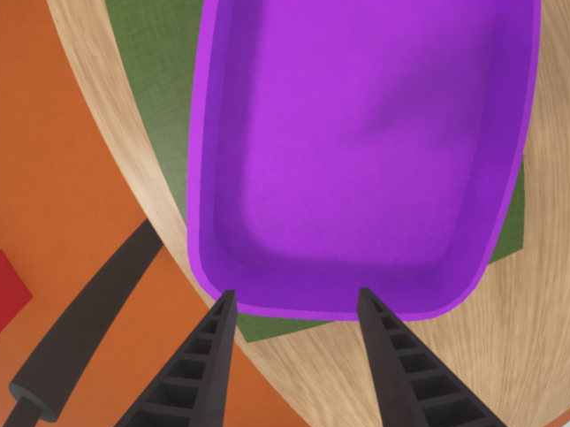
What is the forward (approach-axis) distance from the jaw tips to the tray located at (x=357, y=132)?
Roughly 10.4 centimeters.
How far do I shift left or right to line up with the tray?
4.0 centimeters right.
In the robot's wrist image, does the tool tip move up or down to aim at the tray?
Up.
